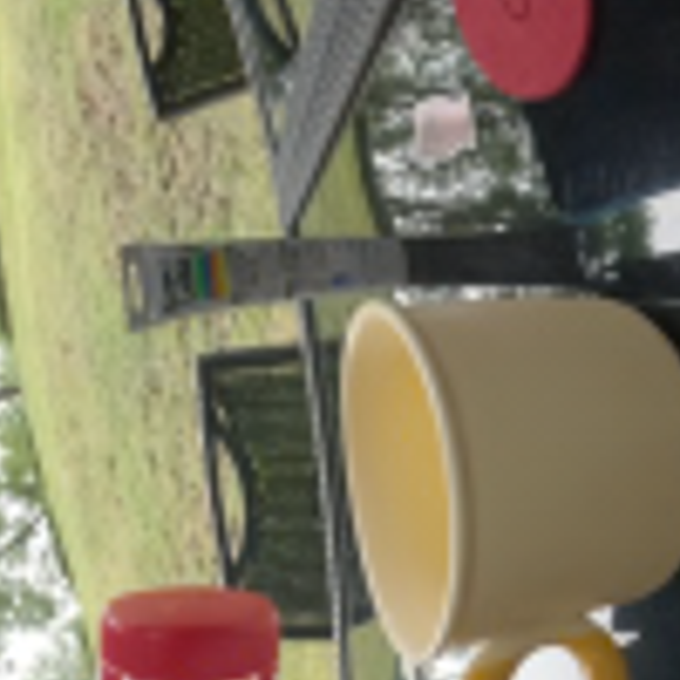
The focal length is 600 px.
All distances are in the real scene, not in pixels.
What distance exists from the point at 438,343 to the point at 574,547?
0.165ft

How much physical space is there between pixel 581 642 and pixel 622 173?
128mm

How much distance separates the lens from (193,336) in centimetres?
334.4

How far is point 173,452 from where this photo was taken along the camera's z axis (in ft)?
11.701

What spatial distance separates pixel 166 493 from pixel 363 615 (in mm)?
3409

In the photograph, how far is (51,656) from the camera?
167.43 inches

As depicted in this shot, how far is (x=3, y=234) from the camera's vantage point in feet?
15.203

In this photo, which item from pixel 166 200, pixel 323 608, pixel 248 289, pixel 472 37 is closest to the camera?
pixel 472 37

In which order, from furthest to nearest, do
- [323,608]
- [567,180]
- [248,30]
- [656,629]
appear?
[323,608] → [248,30] → [567,180] → [656,629]

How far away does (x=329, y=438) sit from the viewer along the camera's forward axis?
2.090 feet

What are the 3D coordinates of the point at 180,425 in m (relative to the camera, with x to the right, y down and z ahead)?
(-0.969, 0.508, 3.513)

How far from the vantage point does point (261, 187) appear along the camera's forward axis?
290.4 cm

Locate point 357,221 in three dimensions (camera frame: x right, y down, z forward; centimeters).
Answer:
(1.6, -8.7, 43.2)

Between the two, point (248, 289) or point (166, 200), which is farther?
point (166, 200)

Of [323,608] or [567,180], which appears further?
[323,608]

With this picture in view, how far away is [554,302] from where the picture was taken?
0.476 feet

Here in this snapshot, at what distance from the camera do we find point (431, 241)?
308mm

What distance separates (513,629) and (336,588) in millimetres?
576

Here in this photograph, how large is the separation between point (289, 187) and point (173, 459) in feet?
10.626

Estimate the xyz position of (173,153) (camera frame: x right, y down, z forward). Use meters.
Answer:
(-0.898, -1.141, 3.319)

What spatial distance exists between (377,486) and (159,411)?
3.669m

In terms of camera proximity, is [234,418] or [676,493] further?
[234,418]

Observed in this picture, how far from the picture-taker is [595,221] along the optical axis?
17.4 centimetres
